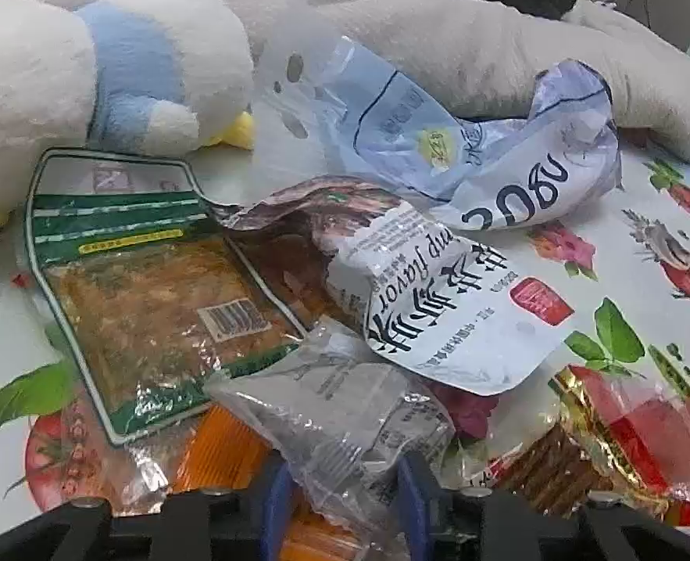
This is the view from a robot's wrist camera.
So how far away from us is the green packet at <161, 300> in this picture in centimetres? Return JSON.
Answer:
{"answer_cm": 22.6}
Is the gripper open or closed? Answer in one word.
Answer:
Open
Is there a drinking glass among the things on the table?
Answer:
No, there isn't one.
What's the camera's distance to the white snack packet at <448, 314> in centimetres? Return JSON.
Answer:
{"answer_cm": 23.3}
Is the surface at <287, 404> at a shallower depth than the surface at <86, 42>? Return JSON.
Answer:
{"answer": true}
whether the surface at <255, 150> is farther from the viewer than the surface at <201, 366>
Return JSON.
Answer:
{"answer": true}
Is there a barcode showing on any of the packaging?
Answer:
Yes, there is a barcode on the green-edged packet.
